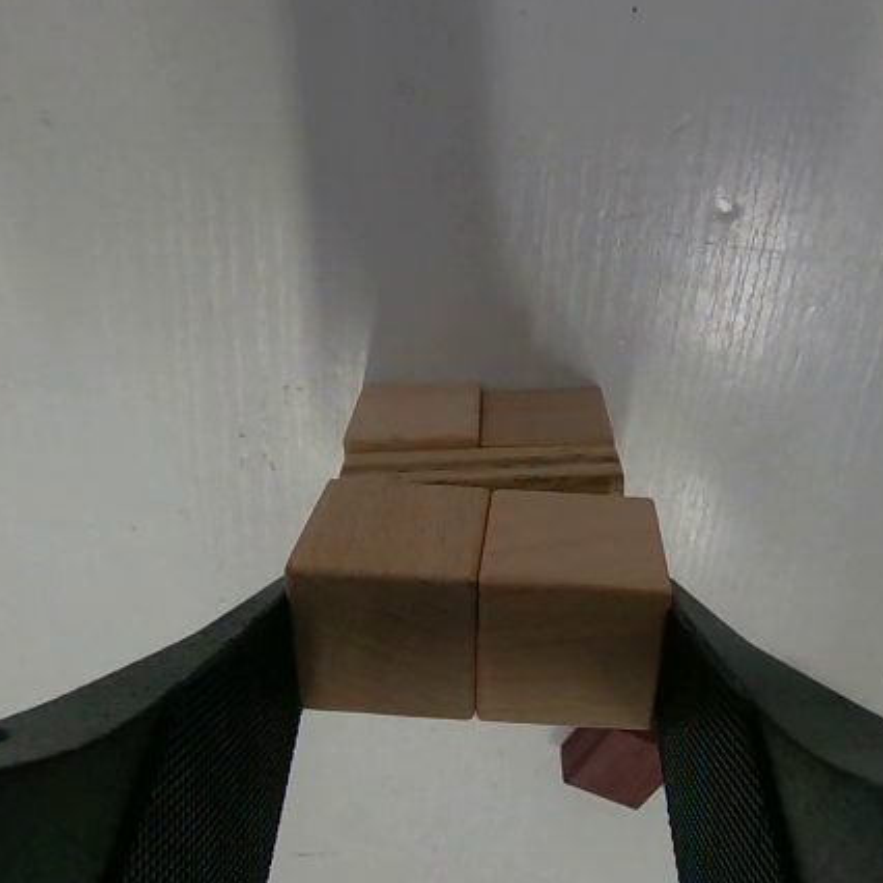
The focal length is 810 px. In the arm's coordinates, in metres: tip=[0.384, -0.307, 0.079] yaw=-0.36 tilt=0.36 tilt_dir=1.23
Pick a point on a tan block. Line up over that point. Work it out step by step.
Tan block: at (386, 554)
Where the gripper would land: (478, 588)
Error right in the image ≈ -0.014 m
Error up in the image ≈ 0.016 m
Image right, in the arm's axes = (cos(yaw), sin(yaw)) = (cos(-0.36), sin(-0.36)) = (0.936, -0.352)
Image up, in the arm's axes = (-sin(yaw), cos(yaw)) = (0.352, 0.936)
Move = error right · image right + error up · image up = -0.014 · (0.936, -0.352) + 0.016 · (0.352, 0.936) = (-0.007, 0.020) m
Target = tip + move = (0.384, -0.307) + (-0.007, 0.020) = (0.377, -0.287) m
Length of the move = √((-0.007)² + 0.020²) = 0.021 m
Already lined up (within 0.02 m)? 0.021 ≥ 0.02, so no
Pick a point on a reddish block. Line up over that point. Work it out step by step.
Reddish block: at (612, 765)
Where the gripper would land: (478, 588)
Error right in the image ≈ 0.038 m
Error up in the image ≈ -0.111 m
Image right, in the arm's axes = (cos(yaw), sin(yaw)) = (cos(-0.36), sin(-0.36)) = (0.936, -0.352)
Image up, in the arm's axes = (-sin(yaw), cos(yaw)) = (0.352, 0.936)
Move = error right · image right + error up · image up = 0.038 · (0.936, -0.352) + (-0.111) · (0.352, 0.936) = (-0.004, -0.117) m
Target = tip + move = (0.384, -0.307) + (-0.004, -0.117) = (0.380, -0.424) m
Length of the move = √((-0.004)² + (-0.117)²) = 0.117 m
Already lined up (within 0.02 m)? 0.117 ≥ 0.02, so no
